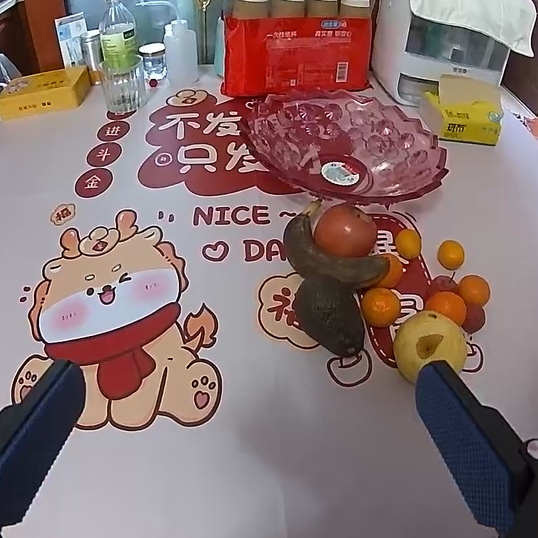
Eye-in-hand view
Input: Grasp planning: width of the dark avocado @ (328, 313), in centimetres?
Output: Around 5.6 centimetres, I'd say.
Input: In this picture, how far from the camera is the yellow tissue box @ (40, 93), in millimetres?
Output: It's about 641 millimetres away.
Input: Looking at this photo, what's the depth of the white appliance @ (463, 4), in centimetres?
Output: Somewhere near 50.5 centimetres.
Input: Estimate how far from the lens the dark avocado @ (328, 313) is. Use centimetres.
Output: Estimated at 34.4 centimetres.
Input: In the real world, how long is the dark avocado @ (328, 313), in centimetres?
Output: It comes to about 8.0 centimetres.
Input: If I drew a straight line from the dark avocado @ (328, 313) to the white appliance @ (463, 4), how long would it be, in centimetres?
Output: It comes to 59.4 centimetres.
